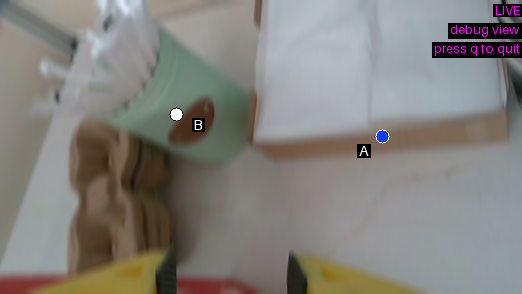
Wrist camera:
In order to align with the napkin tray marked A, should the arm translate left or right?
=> right
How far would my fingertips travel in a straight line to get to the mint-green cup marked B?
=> about 26.4 cm
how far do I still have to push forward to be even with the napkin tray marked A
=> about 20.3 cm
